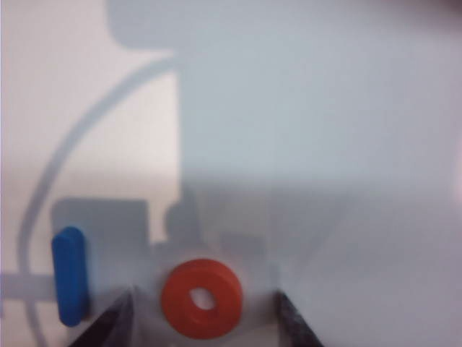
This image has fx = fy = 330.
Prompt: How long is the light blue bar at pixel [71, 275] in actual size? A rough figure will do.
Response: 3 cm, roughly.

